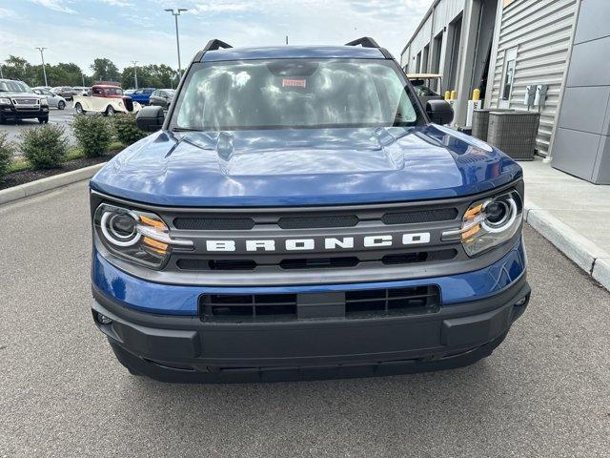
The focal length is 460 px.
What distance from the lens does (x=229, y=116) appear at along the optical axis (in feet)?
9.72

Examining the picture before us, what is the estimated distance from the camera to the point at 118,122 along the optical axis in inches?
457

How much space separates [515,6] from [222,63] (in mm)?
11388

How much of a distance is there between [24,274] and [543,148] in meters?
9.70

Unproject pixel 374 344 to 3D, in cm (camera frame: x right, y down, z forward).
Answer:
(27, 45, 178)

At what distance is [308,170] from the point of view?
1.87 m

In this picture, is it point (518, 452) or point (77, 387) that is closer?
point (518, 452)

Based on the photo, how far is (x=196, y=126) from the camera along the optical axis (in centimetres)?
293

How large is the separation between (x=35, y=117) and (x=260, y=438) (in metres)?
22.7

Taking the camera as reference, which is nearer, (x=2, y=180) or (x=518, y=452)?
(x=518, y=452)

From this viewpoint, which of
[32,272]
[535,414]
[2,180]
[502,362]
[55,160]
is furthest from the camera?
[55,160]

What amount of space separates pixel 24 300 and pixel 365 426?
291cm

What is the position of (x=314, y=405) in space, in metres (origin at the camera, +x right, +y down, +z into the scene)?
(0.05, 0.91, 2.35)

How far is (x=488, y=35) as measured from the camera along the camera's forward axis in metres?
17.0

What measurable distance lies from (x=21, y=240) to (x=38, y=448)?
3.69 meters

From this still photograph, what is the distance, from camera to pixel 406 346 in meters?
1.79

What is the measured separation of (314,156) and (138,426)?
5.11ft

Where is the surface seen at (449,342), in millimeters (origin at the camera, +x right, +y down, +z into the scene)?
(569, 445, 1794)

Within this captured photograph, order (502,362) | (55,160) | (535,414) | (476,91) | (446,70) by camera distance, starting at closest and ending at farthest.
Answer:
(535,414)
(502,362)
(55,160)
(476,91)
(446,70)

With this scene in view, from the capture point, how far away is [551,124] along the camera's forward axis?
365 inches

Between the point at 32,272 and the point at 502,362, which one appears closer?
the point at 502,362

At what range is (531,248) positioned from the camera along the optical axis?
181 inches

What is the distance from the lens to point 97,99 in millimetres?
26172
